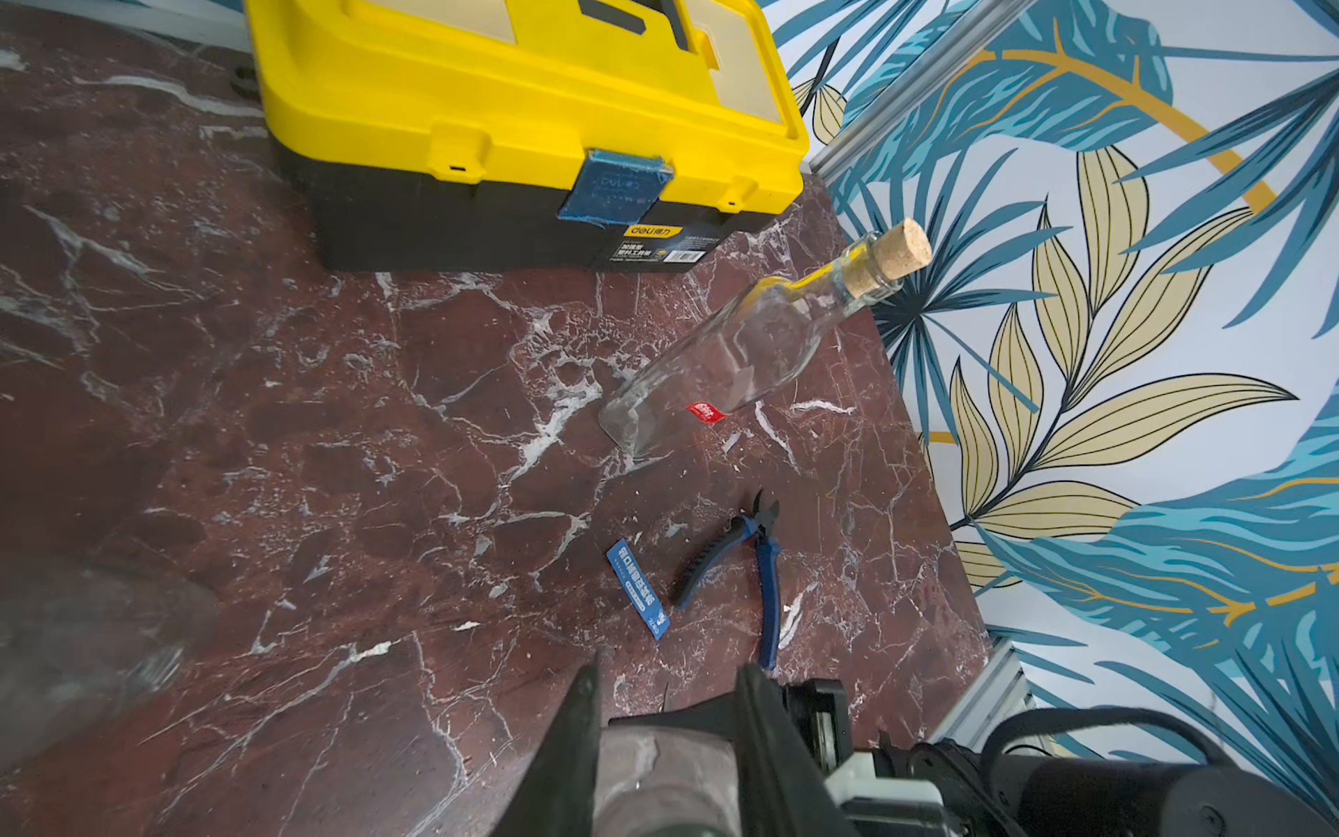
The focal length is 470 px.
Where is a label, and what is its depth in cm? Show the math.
Position in the image: (639, 591)
Edges: (614, 546), (663, 634)
Size in the image = sqrt((663 - 614)^2 + (634 - 546)^2) = 101 px
Physical size ≈ 8.0 cm
Distance = focal length * physical size / size in the image = 470 * 8.0 / 101 = 37.2 cm
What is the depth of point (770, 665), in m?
0.42
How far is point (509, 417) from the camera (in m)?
0.37
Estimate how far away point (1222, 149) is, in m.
0.46
